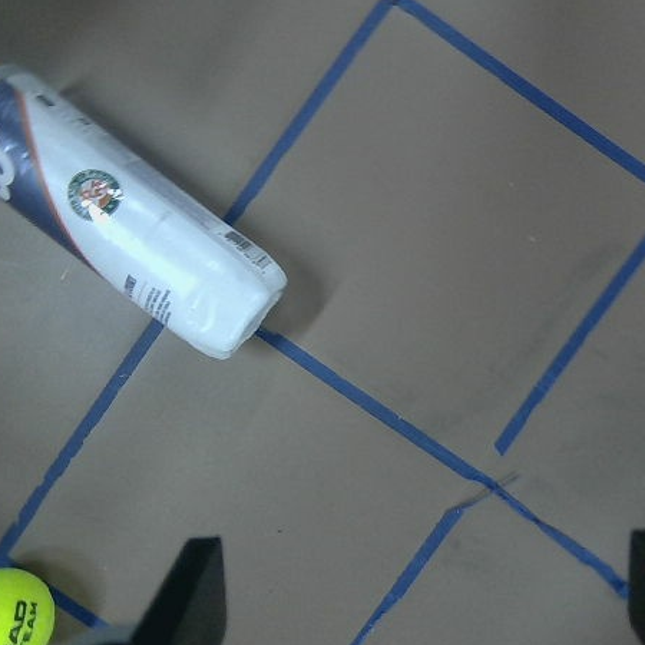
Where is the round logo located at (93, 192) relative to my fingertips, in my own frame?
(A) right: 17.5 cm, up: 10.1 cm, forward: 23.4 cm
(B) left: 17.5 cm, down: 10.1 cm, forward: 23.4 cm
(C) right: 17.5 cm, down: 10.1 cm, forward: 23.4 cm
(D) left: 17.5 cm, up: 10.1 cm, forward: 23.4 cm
(D) left: 17.5 cm, up: 10.1 cm, forward: 23.4 cm
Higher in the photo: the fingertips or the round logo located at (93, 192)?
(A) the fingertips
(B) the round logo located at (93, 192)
(B) the round logo located at (93, 192)
